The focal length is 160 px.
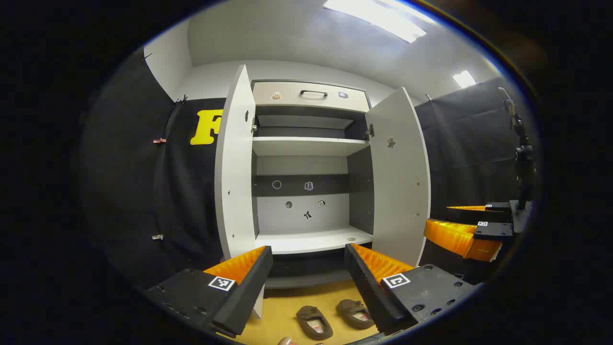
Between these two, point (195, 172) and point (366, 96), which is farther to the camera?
point (195, 172)

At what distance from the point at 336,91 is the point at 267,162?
53.5cm

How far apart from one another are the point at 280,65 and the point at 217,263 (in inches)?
94.81

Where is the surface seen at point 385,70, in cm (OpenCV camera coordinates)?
(123.0, -182.9, 157.5)

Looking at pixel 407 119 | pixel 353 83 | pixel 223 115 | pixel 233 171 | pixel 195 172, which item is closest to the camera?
pixel 223 115

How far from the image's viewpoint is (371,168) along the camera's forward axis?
2.009ft

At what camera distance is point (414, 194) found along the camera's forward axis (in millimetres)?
356

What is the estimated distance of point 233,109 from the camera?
28.6 cm

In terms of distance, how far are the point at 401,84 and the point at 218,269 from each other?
3.120m

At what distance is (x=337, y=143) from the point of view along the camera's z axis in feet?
2.014

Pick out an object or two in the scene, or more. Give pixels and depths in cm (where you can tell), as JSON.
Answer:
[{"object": "white shoe cabinet", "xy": [312, 239], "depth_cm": 60.0}, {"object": "black stand", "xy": [524, 158]}]

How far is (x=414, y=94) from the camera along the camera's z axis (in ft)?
6.715

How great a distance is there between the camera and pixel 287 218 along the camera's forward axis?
767mm

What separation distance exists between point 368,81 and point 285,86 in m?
1.979

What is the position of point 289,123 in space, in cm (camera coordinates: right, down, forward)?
(-8.4, -31.2, 77.2)

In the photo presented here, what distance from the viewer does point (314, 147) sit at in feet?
2.214

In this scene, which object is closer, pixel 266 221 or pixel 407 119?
pixel 407 119

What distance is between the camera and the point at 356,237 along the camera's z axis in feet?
1.886
